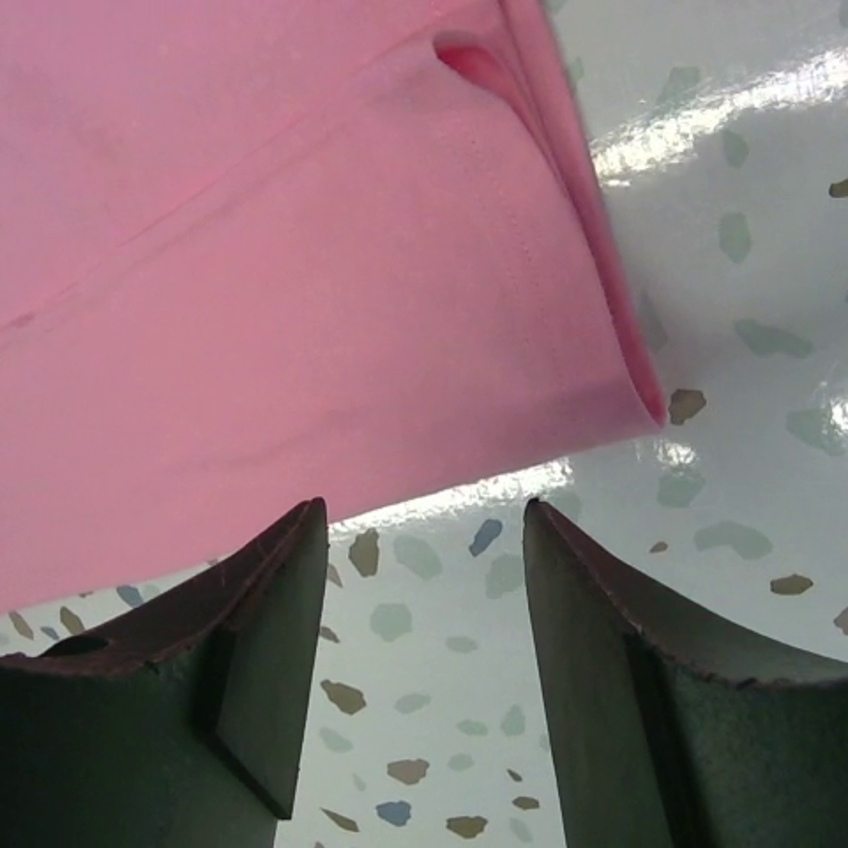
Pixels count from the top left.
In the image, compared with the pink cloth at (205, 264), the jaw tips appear lower.
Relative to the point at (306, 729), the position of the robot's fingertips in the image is higher.
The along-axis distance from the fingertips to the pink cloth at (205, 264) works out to 0.11 m.
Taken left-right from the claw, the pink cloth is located 0.07 m left.
